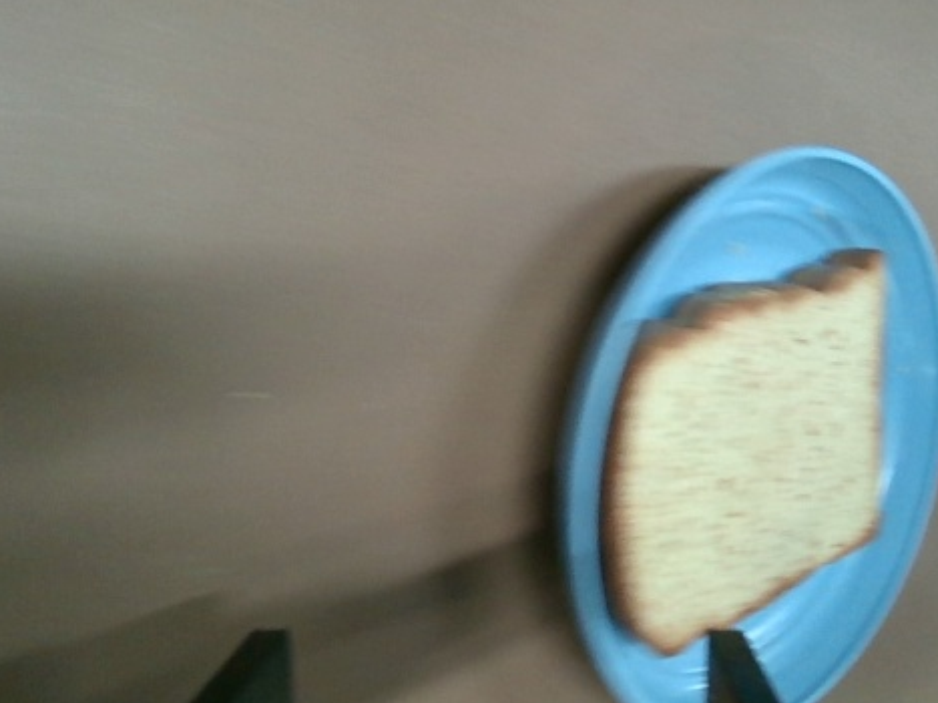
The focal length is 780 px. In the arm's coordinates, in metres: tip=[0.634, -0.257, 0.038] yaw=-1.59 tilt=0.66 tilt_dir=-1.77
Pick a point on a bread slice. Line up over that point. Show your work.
Bread slice: pixel (746, 438)
Spot straight below the gripper: (396, 570)
Error right in the image ≈ 0.106 m
Error up in the image ≈ 0.020 m
Image right, in the arm's axes = (cos(yaw), sin(yaw)) = (cos(-1.59), sin(-1.59)) = (-0.019, -1.000)
Image up, in the arm's axes = (-sin(yaw), cos(yaw)) = (1.000, -0.019)
Move = error right × image right + error up × image up = 0.106 × (-0.019, -1.000) + 0.020 × (1.000, -0.019) = (0.018, -0.106) m
Goal = tip + move = (0.634, -0.257) + (0.018, -0.106) = (0.652, -0.363) m
Length of the move = √(0.018² + (-0.106)²) = 0.108 m
Lined up to begin with (within 0.02 m)? 0.108 ≥ 0.02, so no
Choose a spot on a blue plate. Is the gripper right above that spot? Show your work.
Blue plate: pixel (790, 207)
Spot straight below the gripper: (396, 570)
Error right in the image ≈ 0.150 m
Error up in the image ≈ 0.090 m
Image right, in the arm's axes = (cos(yaw), sin(yaw)) = (cos(-1.59), sin(-1.59)) = (-0.019, -1.000)
Image up, in the arm's axes = (-sin(yaw), cos(yaw)) = (1.000, -0.019)
Move = error right × image right + error up × image up = 0.150 × (-0.019, -1.000) + 0.090 × (1.000, -0.019) = (0.087, -0.152) m
Goal = tip + move = (0.634, -0.257) + (0.087, -0.152) = (0.721, -0.409) m
Length of the move = √(0.087² + (-0.152)²) = 0.175 m
Lined up (within 0.02 m)? 0.175 ≥ 0.02, so no
